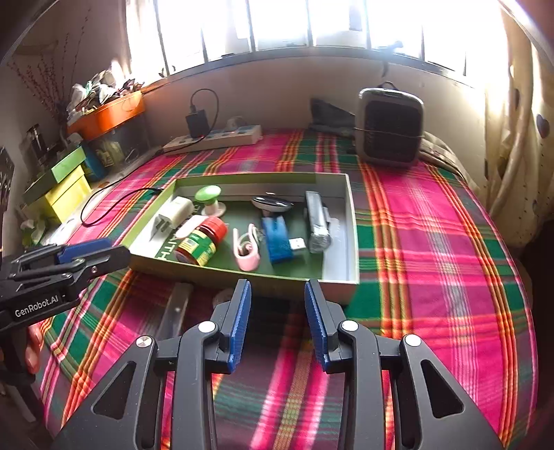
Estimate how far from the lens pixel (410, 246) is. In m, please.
0.196
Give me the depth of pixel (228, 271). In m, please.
0.156
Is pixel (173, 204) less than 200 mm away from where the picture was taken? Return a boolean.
false
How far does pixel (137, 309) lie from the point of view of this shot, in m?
0.175
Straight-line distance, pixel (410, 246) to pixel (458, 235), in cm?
8.5
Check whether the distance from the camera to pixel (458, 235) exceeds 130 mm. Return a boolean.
true
